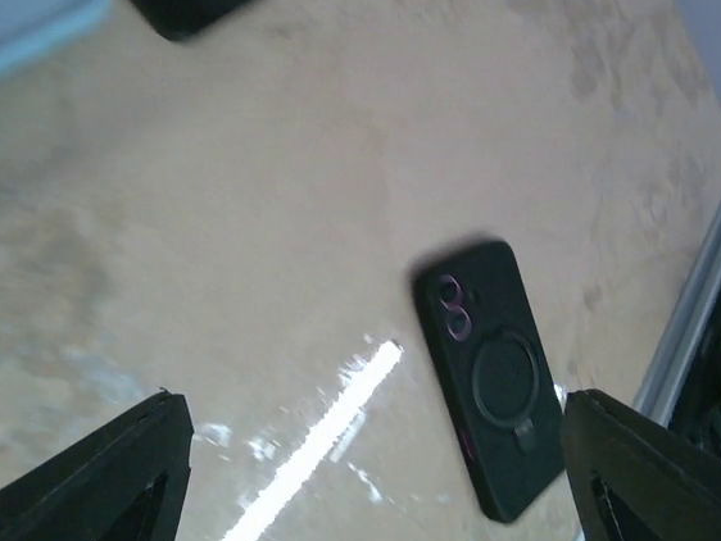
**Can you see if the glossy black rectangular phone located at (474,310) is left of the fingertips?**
No

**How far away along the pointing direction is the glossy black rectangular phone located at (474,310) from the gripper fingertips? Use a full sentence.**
The approach depth from the fingertips to the glossy black rectangular phone located at (474,310) is about 16 centimetres.

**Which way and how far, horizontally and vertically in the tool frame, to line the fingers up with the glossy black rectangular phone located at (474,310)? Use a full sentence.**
The in-plane displacement from the gripper axis to the glossy black rectangular phone located at (474,310) amounts to 5 centimetres to the right and 8 centimetres down.

